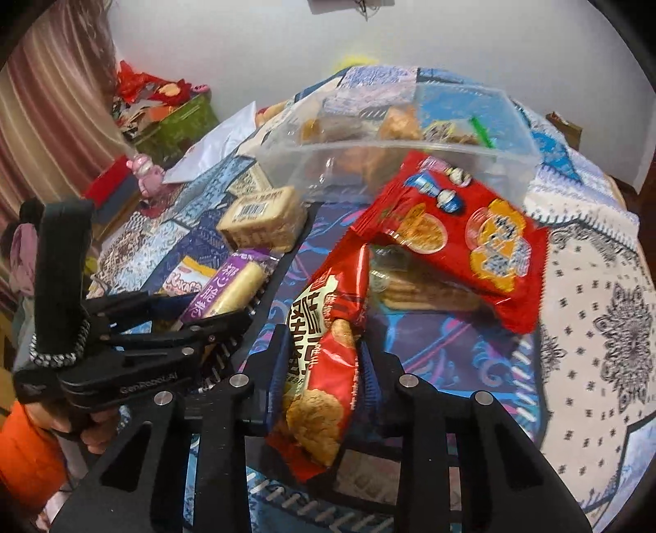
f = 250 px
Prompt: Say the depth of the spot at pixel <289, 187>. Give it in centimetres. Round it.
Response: Its depth is about 23 cm.

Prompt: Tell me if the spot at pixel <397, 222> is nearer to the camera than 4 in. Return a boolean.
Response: False

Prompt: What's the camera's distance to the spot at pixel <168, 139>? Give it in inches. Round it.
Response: 45 in, roughly.

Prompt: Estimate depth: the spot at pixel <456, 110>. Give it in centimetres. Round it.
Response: Somewhere near 29 cm.

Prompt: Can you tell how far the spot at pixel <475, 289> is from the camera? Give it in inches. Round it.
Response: That's 4 in.

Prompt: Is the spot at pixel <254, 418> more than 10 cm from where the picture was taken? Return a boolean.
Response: False

